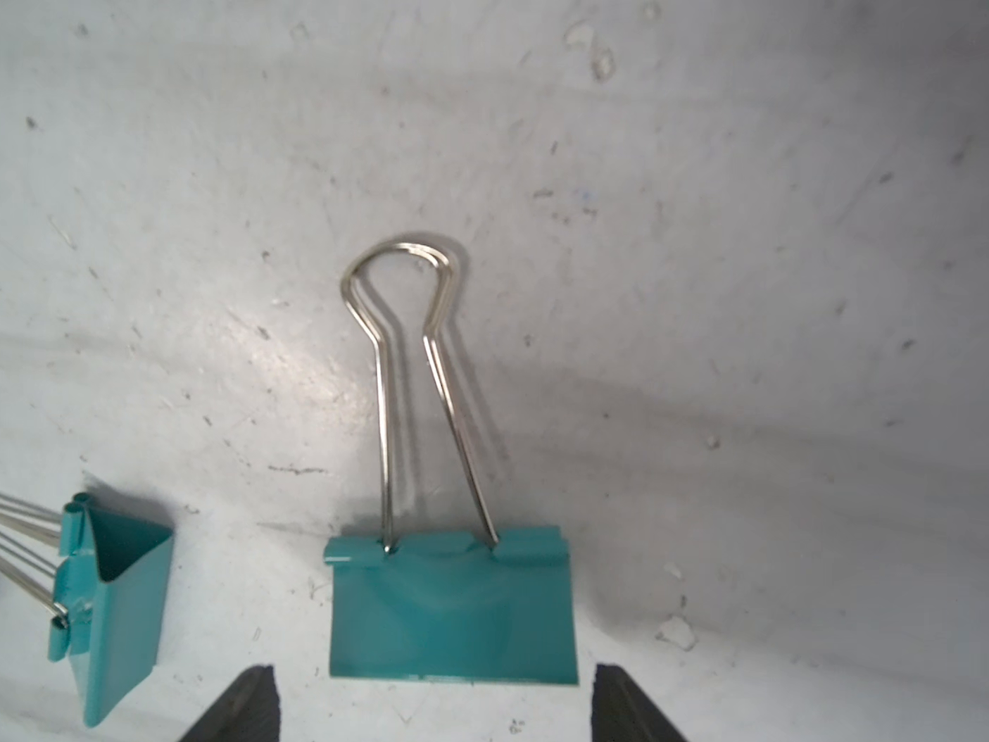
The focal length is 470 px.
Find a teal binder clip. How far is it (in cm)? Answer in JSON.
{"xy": [453, 605], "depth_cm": 9.7}
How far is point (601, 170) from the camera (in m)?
0.075
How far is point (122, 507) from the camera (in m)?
0.117
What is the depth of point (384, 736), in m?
0.131
